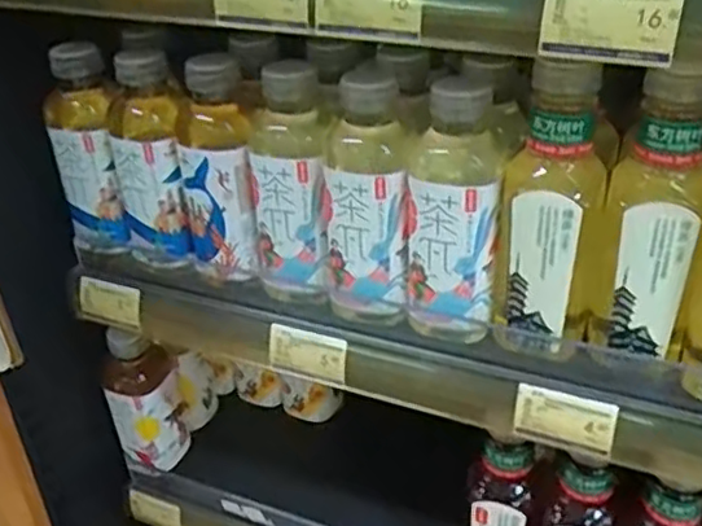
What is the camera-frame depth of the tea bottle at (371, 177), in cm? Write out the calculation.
Edge pixels: (368, 61), (362, 322)
Physical size parallel to the image plane ≈ 19.4 cm
Size in pixels = √((368 − 362)² + (322 − 61)²) = 261 px
Focal length ≈ 750 px
Distance from the camera = focal length × physical size / size in pixels = 750 × 19.4 / 261 = 55.7 cm
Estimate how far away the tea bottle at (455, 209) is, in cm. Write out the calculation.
Edge pixels: (463, 75), (440, 338)
Physical size parallel to the image plane ≈ 18.5 cm
Size in pixels = √((463 − 440)² + (338 − 75)²) = 264 px
Distance from the camera = focal length × physical size / size in pixels = 750 × 18.5 / 264 = 52.6 cm
